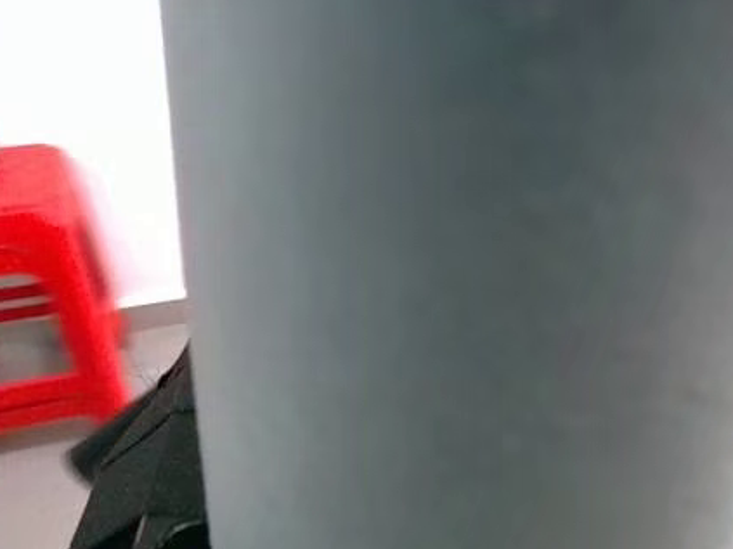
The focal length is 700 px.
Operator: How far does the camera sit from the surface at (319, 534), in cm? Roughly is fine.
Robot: approximately 6 cm
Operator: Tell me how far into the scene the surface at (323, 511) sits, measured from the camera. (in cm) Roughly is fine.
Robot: approximately 6 cm
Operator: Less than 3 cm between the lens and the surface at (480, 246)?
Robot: no
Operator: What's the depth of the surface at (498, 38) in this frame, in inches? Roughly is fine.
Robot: approximately 2 in
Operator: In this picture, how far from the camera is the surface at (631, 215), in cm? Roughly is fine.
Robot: approximately 5 cm
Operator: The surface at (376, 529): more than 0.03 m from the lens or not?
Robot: yes
